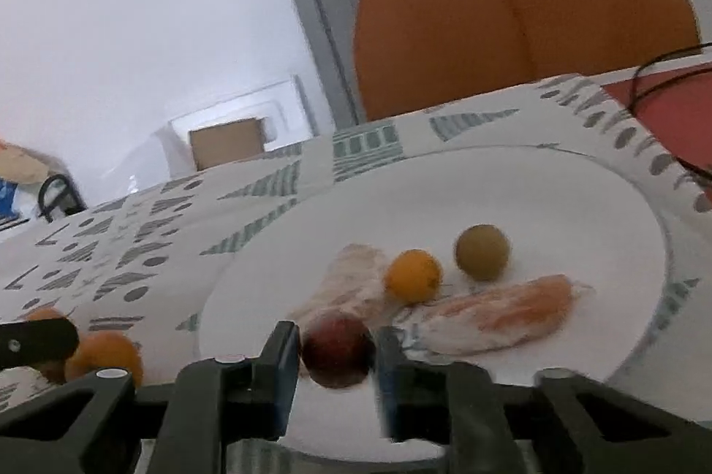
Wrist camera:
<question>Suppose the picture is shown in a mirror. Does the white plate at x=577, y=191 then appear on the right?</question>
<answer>No</answer>
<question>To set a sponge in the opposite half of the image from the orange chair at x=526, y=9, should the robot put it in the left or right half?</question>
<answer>Left</answer>
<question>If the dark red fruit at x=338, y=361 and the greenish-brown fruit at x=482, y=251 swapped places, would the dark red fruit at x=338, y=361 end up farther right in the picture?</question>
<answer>Yes</answer>
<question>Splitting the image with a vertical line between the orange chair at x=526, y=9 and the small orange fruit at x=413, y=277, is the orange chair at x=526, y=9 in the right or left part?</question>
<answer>Right</answer>
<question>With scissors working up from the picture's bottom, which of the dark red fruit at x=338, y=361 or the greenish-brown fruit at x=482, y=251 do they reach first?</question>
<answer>The dark red fruit</answer>
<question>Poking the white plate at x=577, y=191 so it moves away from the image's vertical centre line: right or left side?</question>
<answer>Left</answer>
